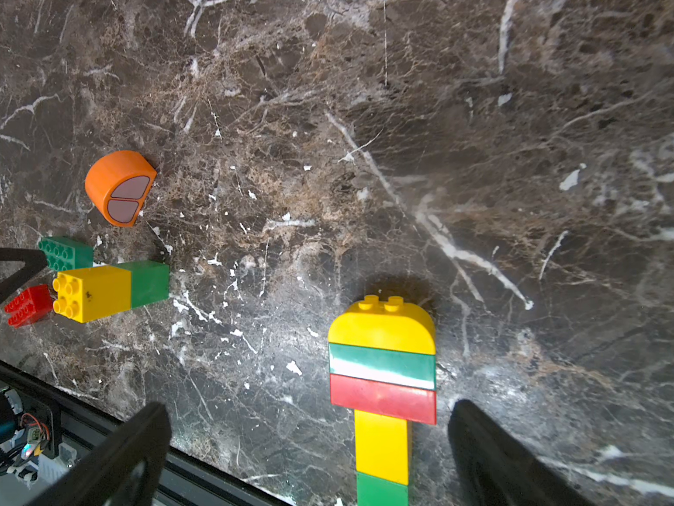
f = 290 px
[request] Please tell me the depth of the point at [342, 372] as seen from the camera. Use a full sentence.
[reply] In this image, the depth of the point at [342, 372] is roughly 188 millimetres.
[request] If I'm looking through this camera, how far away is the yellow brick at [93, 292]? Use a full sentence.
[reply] The yellow brick at [93, 292] lies at roughly 208 millimetres from the camera.
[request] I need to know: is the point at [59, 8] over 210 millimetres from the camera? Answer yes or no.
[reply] Yes.
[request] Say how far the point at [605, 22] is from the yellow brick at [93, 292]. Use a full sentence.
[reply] The Euclidean distance from the point at [605, 22] to the yellow brick at [93, 292] measures 352 millimetres.
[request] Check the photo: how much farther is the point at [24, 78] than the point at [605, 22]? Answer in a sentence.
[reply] The depth of the point at [24, 78] minus the depth of the point at [605, 22] comes out to 163 millimetres.
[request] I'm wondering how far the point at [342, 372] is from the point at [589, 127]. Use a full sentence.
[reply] In the real scene, the point at [589, 127] and the point at [342, 372] are separated by 185 millimetres, point to point.
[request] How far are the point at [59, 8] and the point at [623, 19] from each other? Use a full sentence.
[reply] The distance of the point at [59, 8] from the point at [623, 19] is about 488 millimetres.
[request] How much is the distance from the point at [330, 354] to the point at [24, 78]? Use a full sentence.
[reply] The straight-line distance between the point at [330, 354] and the point at [24, 78] is 480 millimetres.
